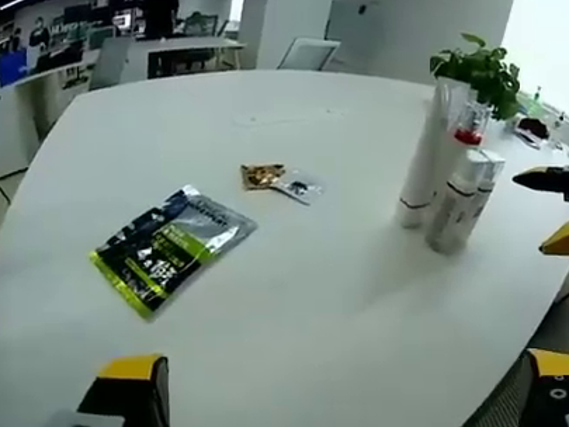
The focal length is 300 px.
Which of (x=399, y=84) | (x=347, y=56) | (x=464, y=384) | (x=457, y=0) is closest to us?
(x=464, y=384)

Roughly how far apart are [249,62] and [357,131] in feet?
8.61

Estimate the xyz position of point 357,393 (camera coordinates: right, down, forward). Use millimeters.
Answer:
(48, 133, 184)

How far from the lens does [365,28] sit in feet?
9.62

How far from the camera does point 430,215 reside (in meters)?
0.35

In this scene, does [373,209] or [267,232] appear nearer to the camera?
[267,232]

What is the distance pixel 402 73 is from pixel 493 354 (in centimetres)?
315.8

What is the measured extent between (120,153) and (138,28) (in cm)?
461.0

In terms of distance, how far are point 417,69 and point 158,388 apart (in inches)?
125.49

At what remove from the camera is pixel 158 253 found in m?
0.28

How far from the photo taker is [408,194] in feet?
1.07

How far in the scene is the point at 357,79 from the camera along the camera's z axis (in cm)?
118.6

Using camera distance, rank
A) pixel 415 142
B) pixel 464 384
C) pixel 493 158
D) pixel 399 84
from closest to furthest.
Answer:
pixel 464 384
pixel 493 158
pixel 415 142
pixel 399 84

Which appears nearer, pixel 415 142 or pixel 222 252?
pixel 222 252

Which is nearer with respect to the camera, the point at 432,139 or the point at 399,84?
the point at 432,139

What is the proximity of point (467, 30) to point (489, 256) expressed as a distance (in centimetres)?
273.4

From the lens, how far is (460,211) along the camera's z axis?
27.9 centimetres

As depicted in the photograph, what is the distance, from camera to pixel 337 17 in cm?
323.3

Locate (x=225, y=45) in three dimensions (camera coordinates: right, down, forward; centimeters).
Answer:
(-56.8, -141.6, 222.7)

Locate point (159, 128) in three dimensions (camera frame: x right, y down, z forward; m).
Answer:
(-0.258, -0.168, 0.546)

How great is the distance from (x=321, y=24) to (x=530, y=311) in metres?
3.28

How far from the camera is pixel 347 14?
10.137ft

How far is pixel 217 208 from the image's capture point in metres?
0.35
